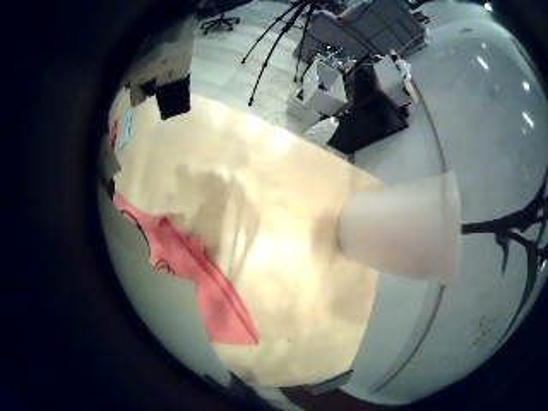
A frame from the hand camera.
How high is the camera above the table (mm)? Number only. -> 212
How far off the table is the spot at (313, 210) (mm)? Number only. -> 0
